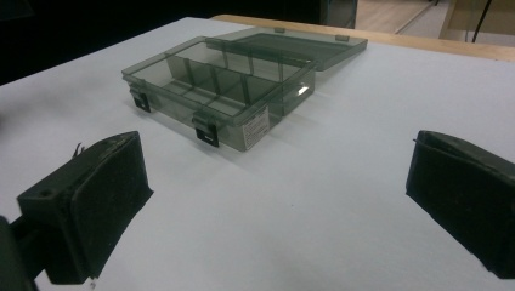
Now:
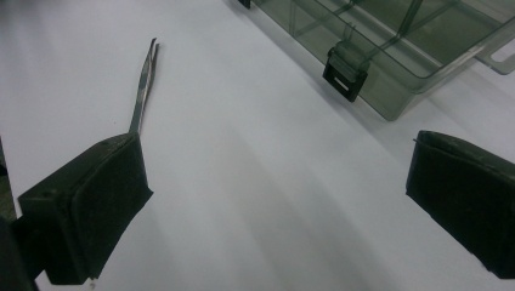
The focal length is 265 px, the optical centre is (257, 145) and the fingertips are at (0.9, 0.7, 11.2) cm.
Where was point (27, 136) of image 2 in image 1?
out of view
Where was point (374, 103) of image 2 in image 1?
[232, 144]
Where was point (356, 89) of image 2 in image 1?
[214, 137]
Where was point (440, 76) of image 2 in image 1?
[250, 113]
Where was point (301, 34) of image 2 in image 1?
[185, 119]
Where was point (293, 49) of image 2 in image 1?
[180, 128]
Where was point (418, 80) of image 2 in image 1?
[236, 118]
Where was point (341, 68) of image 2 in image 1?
[202, 127]
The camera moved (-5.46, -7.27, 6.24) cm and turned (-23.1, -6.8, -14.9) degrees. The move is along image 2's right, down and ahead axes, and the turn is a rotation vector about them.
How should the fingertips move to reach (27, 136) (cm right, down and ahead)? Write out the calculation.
Match in image 1: out of view, so can't triangulate
Depth ~ 17.3 cm
Right of the camera ~ -15.2 cm
Down from the camera ~ -0.6 cm
From the fingertips = (right, down, depth) - fingertips = (-15.2, -0.6, 17.3) - (0.9, 0.7, 11.2) = (-16.1, -1.3, 6.1) cm
Would closing now pinch that exact spot? no
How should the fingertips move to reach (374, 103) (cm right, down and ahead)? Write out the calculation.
Match in image 1: (232, 144)
Lens distortion: small
Without the rotation = (232, 144) rotated by (23.1, 6.8, 14.9) degrees = (279, 29)
Parallax in x = 279 - 374 = -95 px
Pixels from centre = 279 - 257 = 22 px
Depth = (focal length * move right - pixels from centre * move ahead) / parallax = (265 * (-5.46) - 22 * 6.24) / (-95) = (-1446.9 - 137.28) / (-95) = -1584.18 / (-95) = 16.7 cm
Right of the camera = (x - centre x) * depth / focal length = (374 - 257) * 16.7 / 265 = 7.4 cm
Down from the camera = (y - centre y) * depth / focal length = (103 - 145) * 16.7 / 265 = -2.6 cm
From the fingertips = (right, down, depth) - fingertips = (7.4, -2.6, 16.7) - (0.9, 0.7, 11.2) = (6.5, -3.3, 5.5) cm
Would closing now pinch that exact spot? no
